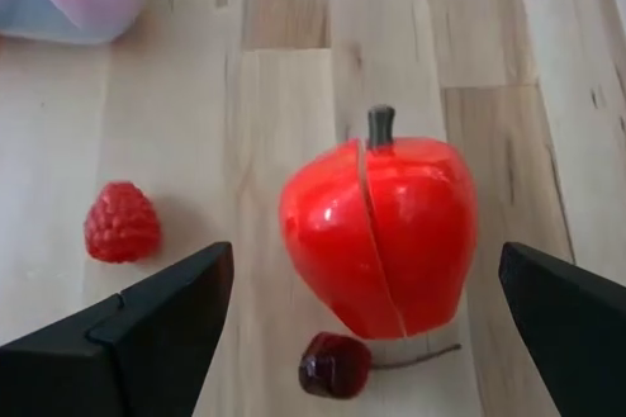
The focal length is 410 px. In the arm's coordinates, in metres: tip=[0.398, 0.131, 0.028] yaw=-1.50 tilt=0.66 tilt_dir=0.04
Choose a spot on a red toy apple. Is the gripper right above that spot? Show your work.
Red toy apple: pixel (382, 240)
Spot straight below the gripper: (376, 263)
Offset right in the image ≈ 0.000 m
Offset up in the image ≈ 0.005 m
Image right, in the arm's axes = (cos(yaw), sin(yaw)) = (cos(-1.50), sin(-1.50)) = (0.071, -0.997)
Image up, in the arm's axes = (-sin(yaw), cos(yaw)) = (0.997, 0.071)
Move = offset right × image right + offset up × image up = 0.000 × (0.071, -0.997) + 0.005 × (0.997, 0.071) = (0.005, 0.000) m
Goal = tip + move = (0.398, 0.131) + (0.005, 0.000) = (0.403, 0.131) m
Length of the move = √(0.005² + 0.000²) = 0.005 m
Lined up (within 0.02 m)? 0.005 < 0.02, so yes
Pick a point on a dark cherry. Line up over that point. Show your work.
Dark cherry: pixel (336, 365)
Spot straight below the gripper: (376, 263)
Offset right in the image ≈ -0.011 m
Offset up in the image ≈ -0.027 m
Image right, in the arm's axes = (cos(yaw), sin(yaw)) = (cos(-1.50), sin(-1.50)) = (0.071, -0.997)
Image up, in the arm's axes = (-sin(yaw), cos(yaw)) = (0.997, 0.071)
Move = offset right × image right + offset up × image up = -0.011 × (0.071, -0.997) + (-0.027) × (0.997, 0.071) = (-0.028, 0.009) m
Goal = tip + move = (0.398, 0.131) + (-0.028, 0.009) = (0.370, 0.140) m
Length of the move = √((-0.028)² + 0.009²) = 0.029 m
Lined up before the move (within 0.02 m)? 0.029 ≥ 0.02, so no
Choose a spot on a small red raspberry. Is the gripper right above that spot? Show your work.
Small red raspberry: pixel (122, 222)
Spot straight below the gripper: (376, 263)
Offset right in the image ≈ -0.078 m
Offset up in the image ≈ 0.016 m
Image right, in the arm's axes = (cos(yaw), sin(yaw)) = (cos(-1.50), sin(-1.50)) = (0.071, -0.997)
Image up, in the arm's axes = (-sin(yaw), cos(yaw)) = (0.997, 0.071)
Move = offset right × image right + offset up × image up = -0.078 × (0.071, -0.997) + 0.016 × (0.997, 0.071) = (0.010, 0.079) m
Goal = tip + move = (0.398, 0.131) + (0.010, 0.079) = (0.408, 0.210) m
Length of the move = √(0.010² + 0.079²) = 0.080 m
Lined up (within 0.02 m)? 0.080 ≥ 0.02, so no
